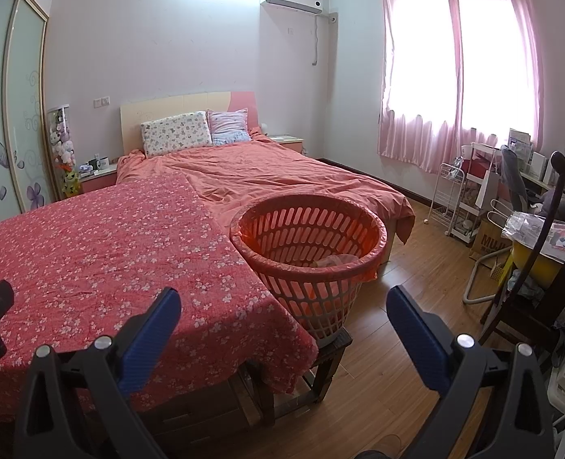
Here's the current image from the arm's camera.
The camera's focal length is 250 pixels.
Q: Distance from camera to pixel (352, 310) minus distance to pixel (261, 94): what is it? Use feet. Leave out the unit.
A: -4.9
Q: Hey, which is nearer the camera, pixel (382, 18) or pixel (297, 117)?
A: pixel (382, 18)
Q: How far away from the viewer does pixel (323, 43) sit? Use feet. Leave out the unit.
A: 8.9
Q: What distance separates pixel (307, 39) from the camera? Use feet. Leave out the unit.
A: 8.5
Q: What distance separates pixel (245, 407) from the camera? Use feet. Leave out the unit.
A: 2.4
